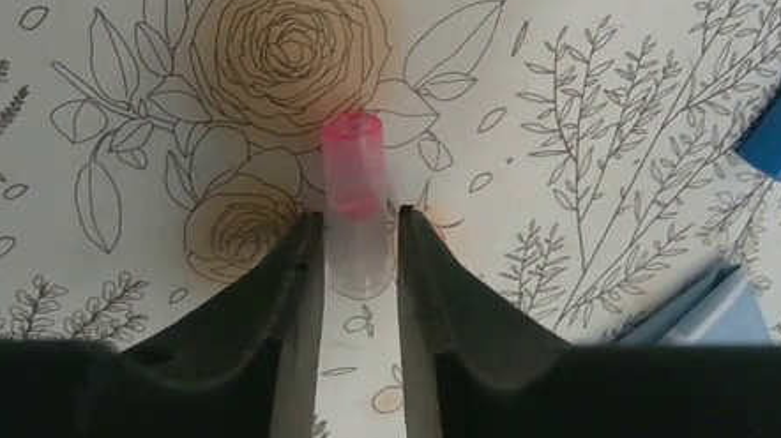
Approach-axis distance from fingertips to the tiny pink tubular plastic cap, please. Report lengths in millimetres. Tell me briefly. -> Roughly 9 mm ahead of the tips.
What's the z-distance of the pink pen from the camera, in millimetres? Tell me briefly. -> Around 151 mm.
